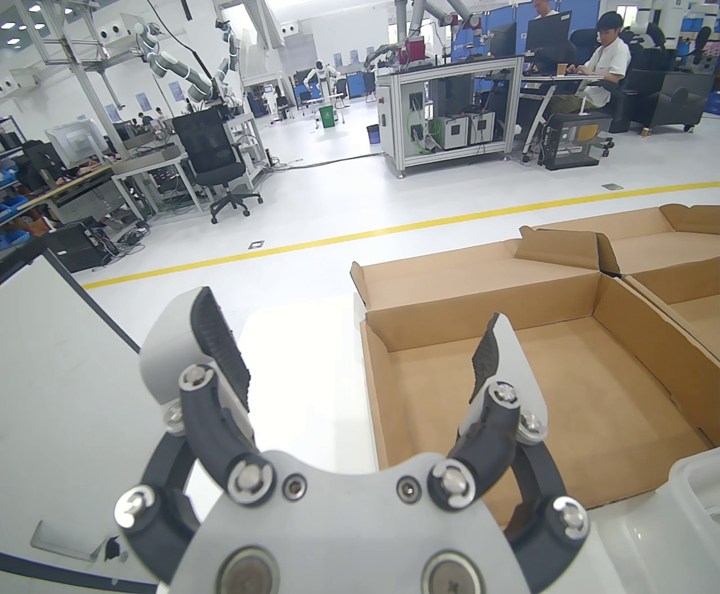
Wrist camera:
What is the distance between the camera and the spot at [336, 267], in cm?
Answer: 184.6 cm
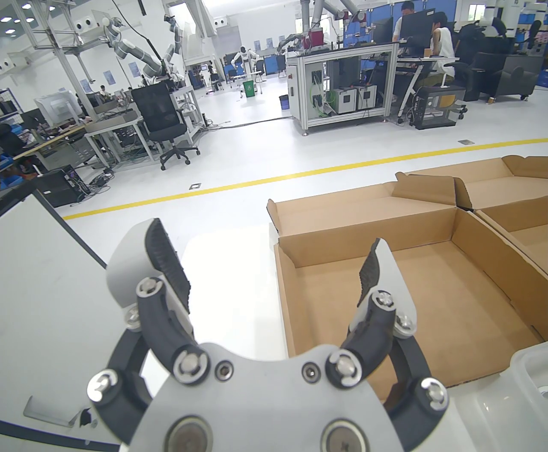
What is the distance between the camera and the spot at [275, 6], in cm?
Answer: 456.0 cm
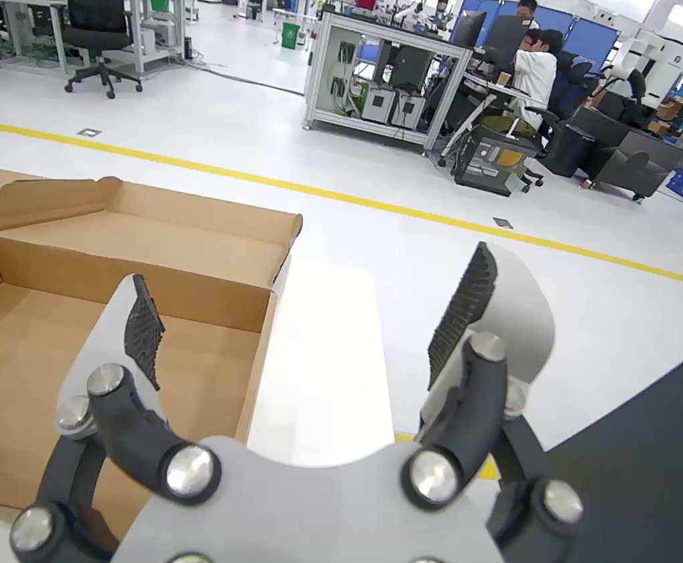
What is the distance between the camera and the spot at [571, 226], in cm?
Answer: 267.0 cm
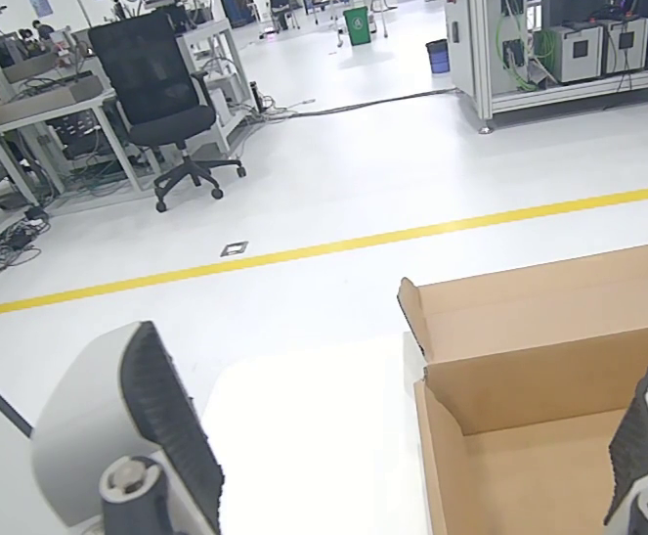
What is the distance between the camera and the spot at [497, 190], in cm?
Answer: 228.5 cm
